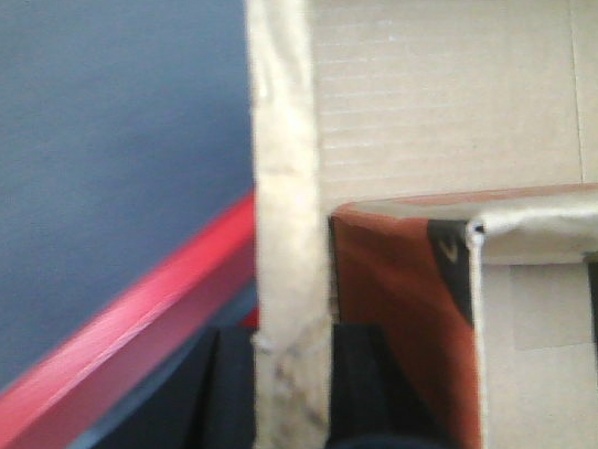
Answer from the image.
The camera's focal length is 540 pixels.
Operator: Figure out whether the box wall at <287, 242> or the spot at <36, 242> is nearer the camera.
[a] the box wall at <287, 242> [b] the spot at <36, 242>
Robot: [a] the box wall at <287, 242>
Operator: Give me the range from the camera to the spot at <290, 256>.
[a] 97 mm [b] 65 mm
Robot: [a] 97 mm
Operator: Out of the spot at <476, 204> and the spot at <140, 149>, which is closer in?
[a] the spot at <140, 149> [b] the spot at <476, 204>
Robot: [b] the spot at <476, 204>
Operator: Find the depth of the spot at <314, 31>.
[a] 243 mm [b] 116 mm [c] 510 mm [d] 55 mm
Robot: [a] 243 mm
Operator: Is the spot at <553, 321> more distant from the camera than 600 mm?
[a] Yes [b] No
Robot: [b] No
Operator: What's the distance to the spot at <593, 314> from the camera position?
[a] 256 mm [b] 175 mm [c] 546 mm [d] 374 mm
Robot: [a] 256 mm
